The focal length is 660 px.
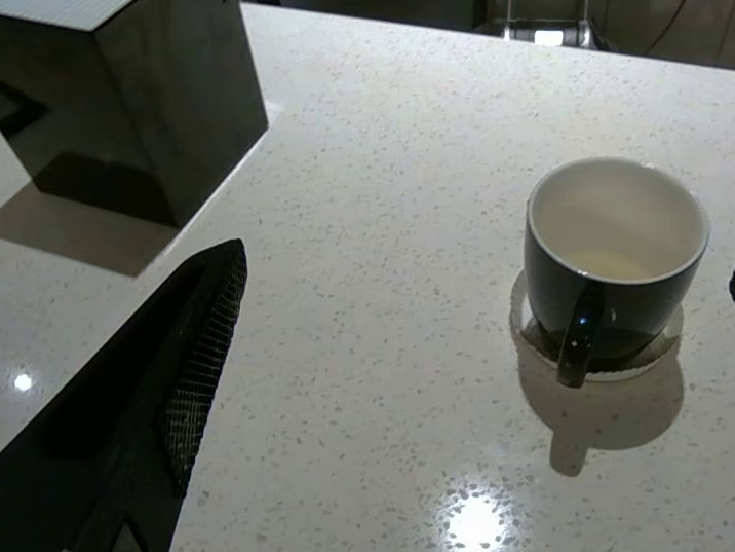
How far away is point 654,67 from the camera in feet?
1.812

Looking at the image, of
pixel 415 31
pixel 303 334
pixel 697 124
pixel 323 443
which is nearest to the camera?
pixel 323 443

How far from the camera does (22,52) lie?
41.5 cm

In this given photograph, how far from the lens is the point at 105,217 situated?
20.11 inches

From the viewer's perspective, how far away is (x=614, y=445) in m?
0.337

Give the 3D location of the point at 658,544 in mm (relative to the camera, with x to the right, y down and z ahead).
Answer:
(141, 131, 300)

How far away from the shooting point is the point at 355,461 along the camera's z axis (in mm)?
355

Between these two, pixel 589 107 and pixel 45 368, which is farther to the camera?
pixel 589 107

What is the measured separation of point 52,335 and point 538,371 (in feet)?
1.022

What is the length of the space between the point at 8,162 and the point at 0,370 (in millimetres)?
216

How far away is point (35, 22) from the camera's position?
1.283 feet

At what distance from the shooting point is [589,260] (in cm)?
35.2

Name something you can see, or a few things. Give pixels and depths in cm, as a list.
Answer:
- glossy black cup [614, 260]: 35.1 cm

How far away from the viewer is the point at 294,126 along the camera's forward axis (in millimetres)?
554

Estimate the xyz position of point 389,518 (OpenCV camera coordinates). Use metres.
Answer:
(0.011, 0.125, 0.332)

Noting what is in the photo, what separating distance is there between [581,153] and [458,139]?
97mm

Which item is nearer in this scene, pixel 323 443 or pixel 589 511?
pixel 589 511

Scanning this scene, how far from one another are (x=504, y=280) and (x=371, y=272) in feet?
0.293
